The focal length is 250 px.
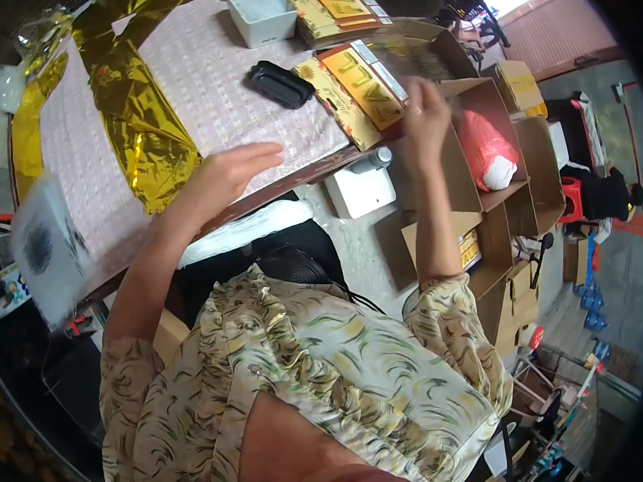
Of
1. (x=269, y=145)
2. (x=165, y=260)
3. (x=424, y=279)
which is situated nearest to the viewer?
(x=165, y=260)

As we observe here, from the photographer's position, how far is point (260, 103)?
36.0 centimetres

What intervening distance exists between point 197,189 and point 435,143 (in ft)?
1.078

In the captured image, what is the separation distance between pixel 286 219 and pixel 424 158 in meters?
0.332

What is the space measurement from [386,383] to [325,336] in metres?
0.075

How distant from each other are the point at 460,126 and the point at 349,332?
0.959 meters

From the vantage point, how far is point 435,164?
32.9 centimetres

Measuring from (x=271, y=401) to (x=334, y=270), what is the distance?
0.407 metres

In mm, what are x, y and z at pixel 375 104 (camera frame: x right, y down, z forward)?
(103, -240, 387)

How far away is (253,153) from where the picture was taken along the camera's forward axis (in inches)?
11.67

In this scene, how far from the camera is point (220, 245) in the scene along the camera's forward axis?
52.6cm

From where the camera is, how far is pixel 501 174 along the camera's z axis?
0.743m

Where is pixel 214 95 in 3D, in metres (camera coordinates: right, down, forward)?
(-0.174, -0.249, 0.340)

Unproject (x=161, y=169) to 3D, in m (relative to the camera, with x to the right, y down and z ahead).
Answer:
(-0.256, -0.118, 0.331)

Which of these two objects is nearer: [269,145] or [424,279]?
[269,145]

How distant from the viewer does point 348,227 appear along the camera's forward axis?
1156 mm

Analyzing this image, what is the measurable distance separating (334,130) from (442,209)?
0.703ft

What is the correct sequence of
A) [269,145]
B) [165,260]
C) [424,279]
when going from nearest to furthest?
[165,260], [269,145], [424,279]

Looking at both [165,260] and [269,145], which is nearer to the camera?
[165,260]

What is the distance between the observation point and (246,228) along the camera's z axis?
1.779ft

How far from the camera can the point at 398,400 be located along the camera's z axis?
0.172m

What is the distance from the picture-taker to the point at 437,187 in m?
0.341
